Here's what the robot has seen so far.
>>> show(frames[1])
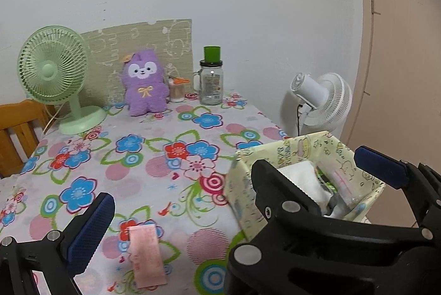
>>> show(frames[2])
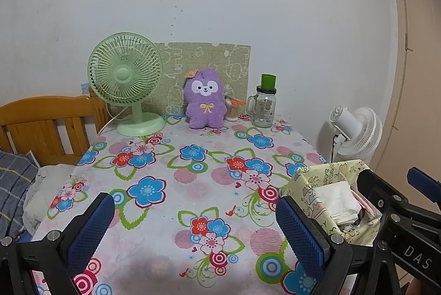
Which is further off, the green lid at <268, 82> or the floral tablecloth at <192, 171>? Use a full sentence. Of the green lid at <268, 82> and the floral tablecloth at <192, 171>, the camera is farther from the green lid.
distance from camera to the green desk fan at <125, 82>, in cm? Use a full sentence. The range from the camera to the green desk fan at <125, 82> is 48.6 centimetres.
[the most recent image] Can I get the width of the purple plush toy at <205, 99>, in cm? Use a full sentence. To fit around the purple plush toy at <205, 99>, the fingers should spread 12.9 centimetres.
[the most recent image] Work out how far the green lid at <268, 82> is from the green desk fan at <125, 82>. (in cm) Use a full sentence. The straight-line distance between the green lid at <268, 82> and the green desk fan at <125, 82> is 45.6 centimetres.
